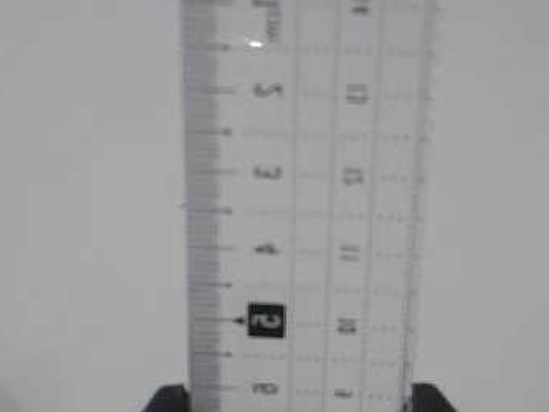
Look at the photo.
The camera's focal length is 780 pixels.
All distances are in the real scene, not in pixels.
How far is the point at (123, 209) located from the point at (369, 177)? A rough figure will do. Use a full sentence. Answer: The segment joining the point at (123, 209) and the point at (369, 177) has a length of 35 centimetres.
What's the spatial distance between the point at (174, 178) and the point at (194, 124)? A rough figure will do. Use a full sentence. Answer: distance from the point at (174, 178) to the point at (194, 124) is roughly 36 centimetres
How far away from the viewer does the point at (506, 199) sit? A rough figure will do. Use a full sentence. Answer: The distance between the lens and the point at (506, 199) is 43 centimetres.
I'm trying to tell which is farther from the camera, the point at (99, 304) or the point at (123, 209). Use a full sentence. Answer: Of the pair the point at (99, 304) and the point at (123, 209), the one farther out is the point at (123, 209).
The point at (369, 177) or the point at (174, 178), which one's closer? Use a full sentence. Answer: In the depth comparison of the point at (174, 178) and the point at (369, 177), the closer one is the point at (369, 177).
Estimate the distance between the camera and the point at (194, 124). A rough figure will do. Use a full sentence. Answer: The distance between the camera and the point at (194, 124) comes out to 10 centimetres.
The point at (218, 207) is how far from the camera? A rough figure will do. Use a full sentence. Answer: The z-distance from the camera to the point at (218, 207) is 10 centimetres.
What is the direct line distance between the point at (506, 199) and the point at (99, 304)? A rough figure will do. Use a full sentence. Answer: The point at (506, 199) and the point at (99, 304) sit about 22 centimetres from each other.
